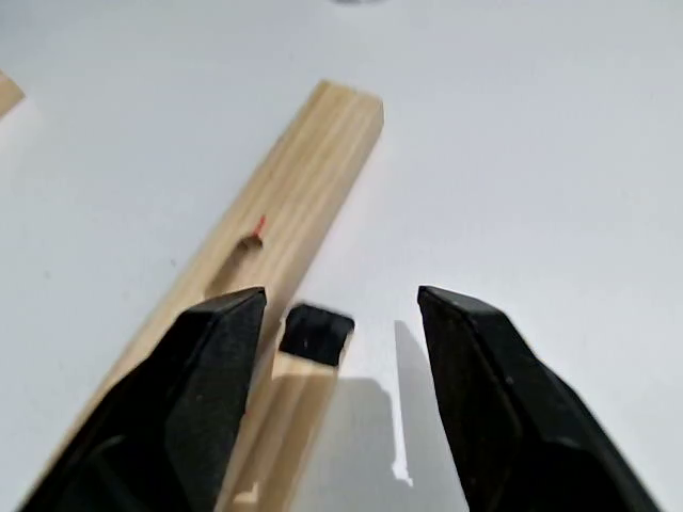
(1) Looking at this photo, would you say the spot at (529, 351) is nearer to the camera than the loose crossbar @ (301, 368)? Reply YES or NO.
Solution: YES
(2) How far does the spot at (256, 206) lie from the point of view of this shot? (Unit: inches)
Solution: 5.4 in
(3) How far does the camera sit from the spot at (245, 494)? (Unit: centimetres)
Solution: 10.0 cm
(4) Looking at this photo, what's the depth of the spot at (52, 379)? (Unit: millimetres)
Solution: 121 mm
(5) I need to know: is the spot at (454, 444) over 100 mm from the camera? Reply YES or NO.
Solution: NO
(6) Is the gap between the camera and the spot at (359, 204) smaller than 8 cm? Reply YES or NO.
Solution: NO
